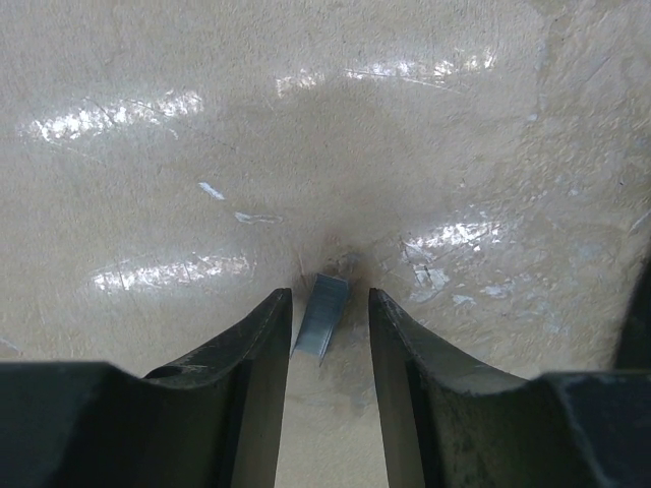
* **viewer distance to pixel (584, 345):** 16.4 cm.
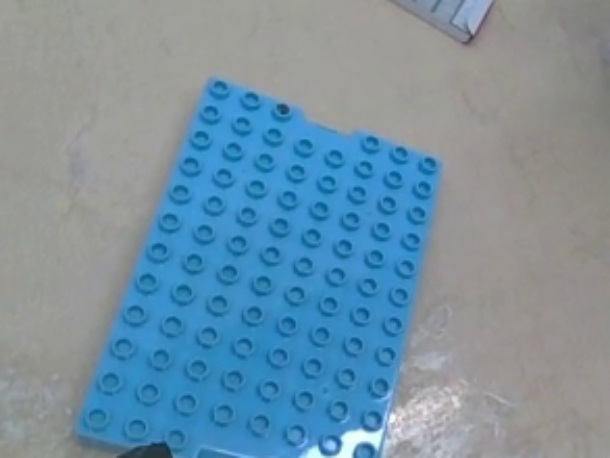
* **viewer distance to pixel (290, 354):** 36.5 cm.
